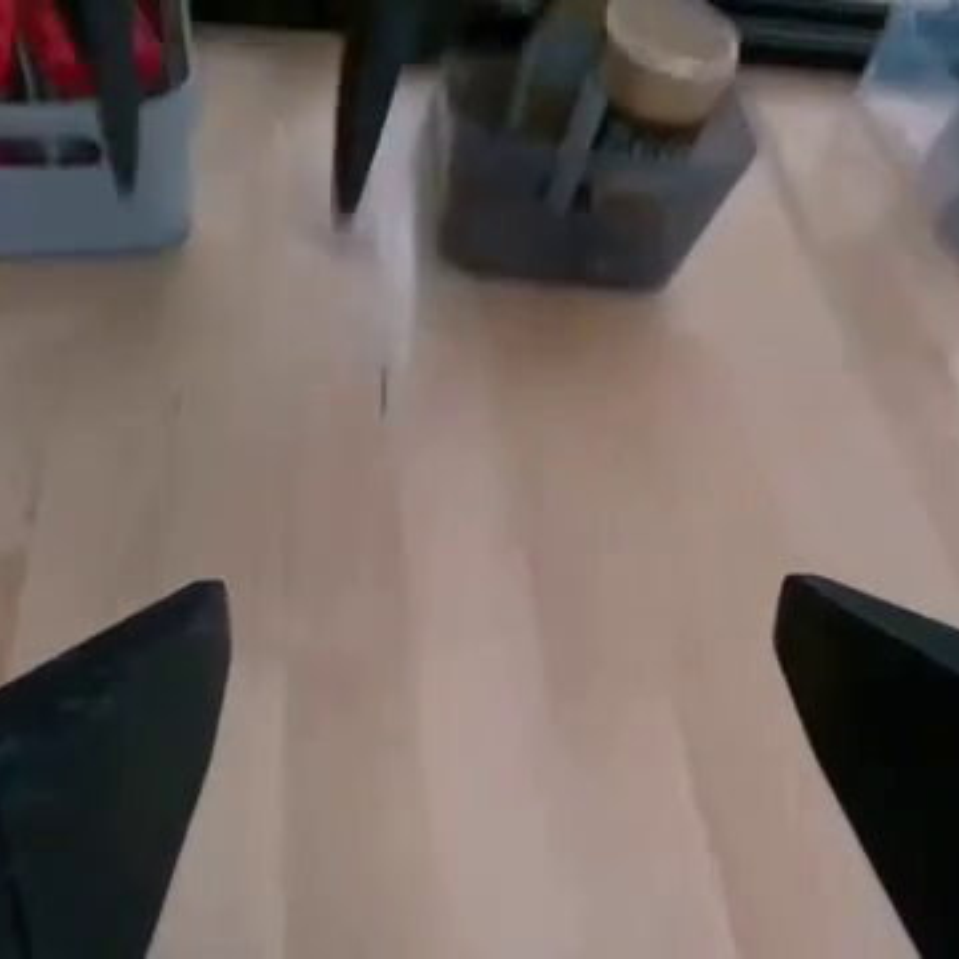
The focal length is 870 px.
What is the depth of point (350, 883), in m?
0.267
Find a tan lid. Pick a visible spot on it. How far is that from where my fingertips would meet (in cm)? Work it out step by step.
Where the fingertips would meet: pixel (498, 634), depth ≈ 10.9 cm
Tan lid: pixel (672, 41), depth ≈ 36.3 cm
Ahead = object depth - fingertip depth = 36.3 - 10.9 = 25.4 cm
Right of the fingertips ≈ 9.8 cm
Down from the fingertips ≈ -20.5 cm
Distance = √(ahead² + right² + down²) = √(25.4² + 9.8² + (-20.5)²) = 34.1 cm
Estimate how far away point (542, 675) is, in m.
0.314
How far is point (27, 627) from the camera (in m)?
0.299
